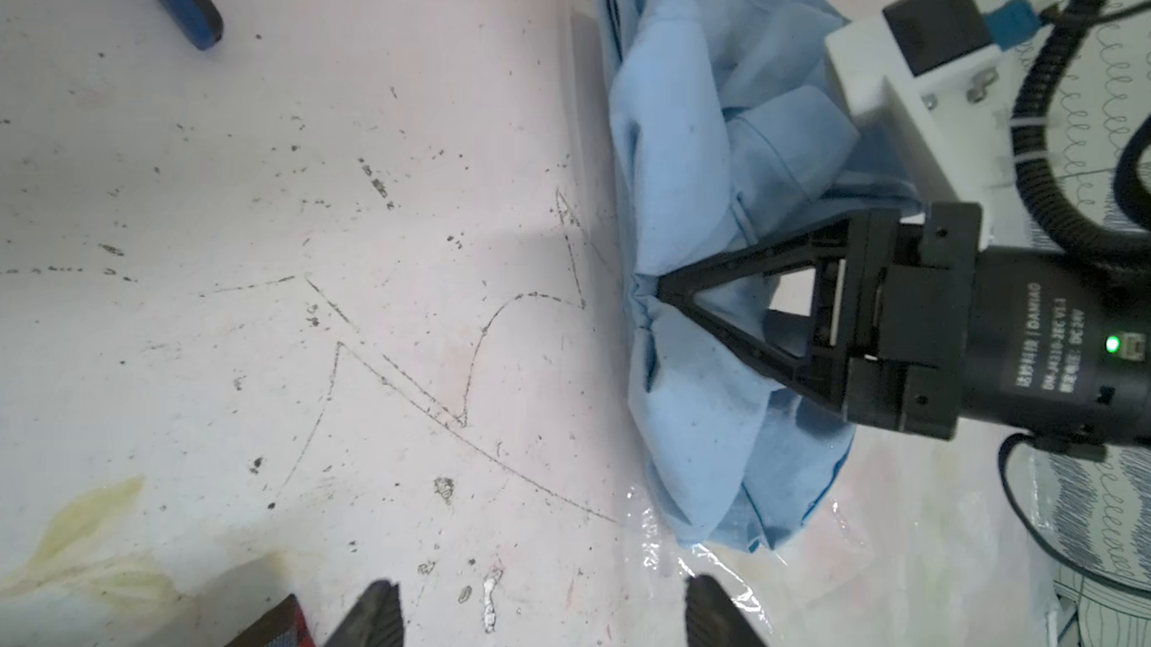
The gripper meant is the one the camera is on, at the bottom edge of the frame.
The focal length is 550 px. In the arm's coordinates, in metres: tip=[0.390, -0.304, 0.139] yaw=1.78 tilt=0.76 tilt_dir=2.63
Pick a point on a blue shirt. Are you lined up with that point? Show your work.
Blue shirt: pixel (686, 101)
Where the gripper would land if lowered vertically: (367, 476)
Gap right in the picture ~ 0.089 m
Gap up in the picture ~ 0.122 m
Picture right, in the arm's axes = (cos(yaw), sin(yaw)) = (cos(1.78), sin(1.78)) = (-0.208, 0.978)
Picture up, in the arm's axes = (-sin(yaw), cos(yaw)) = (-0.978, -0.208)
Move = gap right * picture right + gap up * picture up = 0.089 * (-0.208, 0.978) + 0.122 * (-0.978, -0.208) = (-0.138, 0.062) m
Target = tip + move = (0.390, -0.304) + (-0.138, 0.062) = (0.252, -0.242) m
Distance to move = sqrt((-0.138)**2 + 0.062**2) = 0.151 m
Lined up (within 0.02 m)? 0.151 >= 0.02, so no
